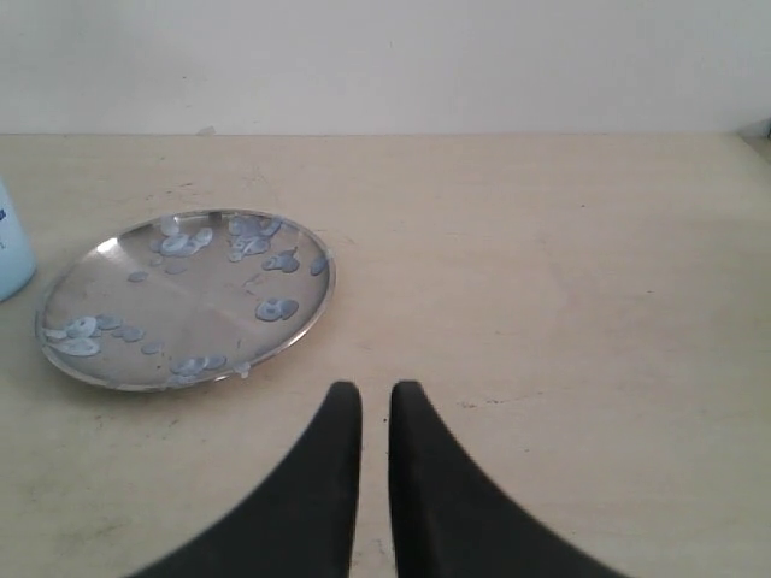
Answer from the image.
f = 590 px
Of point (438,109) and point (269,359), point (438,109) is higher.
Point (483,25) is 11.9 cm above the table.
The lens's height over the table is 26.8 cm.
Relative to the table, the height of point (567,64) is 7.8 cm.
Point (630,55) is 8.6 cm above the table.
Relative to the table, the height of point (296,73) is 7.3 cm.
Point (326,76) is 6.9 cm above the table.
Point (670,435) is 0.0 cm above the table.
